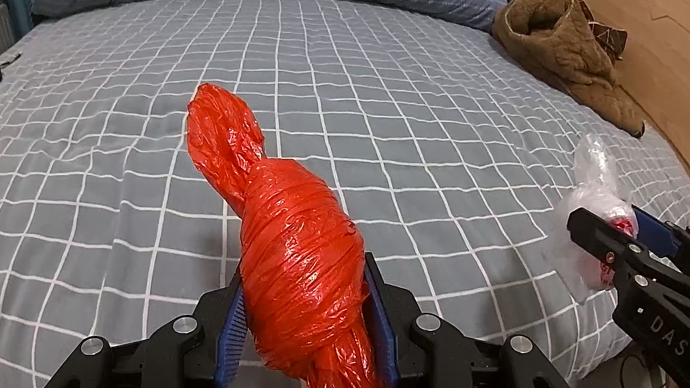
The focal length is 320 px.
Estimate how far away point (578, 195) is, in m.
0.127
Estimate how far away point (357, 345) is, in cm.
8.0
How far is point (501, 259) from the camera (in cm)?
22.5
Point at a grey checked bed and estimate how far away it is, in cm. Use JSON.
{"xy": [101, 171], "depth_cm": 25.2}
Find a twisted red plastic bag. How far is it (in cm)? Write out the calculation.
Location: (298, 258)
Endpoints: (247, 321), (365, 281)
Size in the image = √((365 - 247)² + (321 - 281)²) = 125 px
True size ≈ 3.8 cm
Distance = focal length · true size / size in the image = 320 · 3.8 / 125 = 9.7 cm
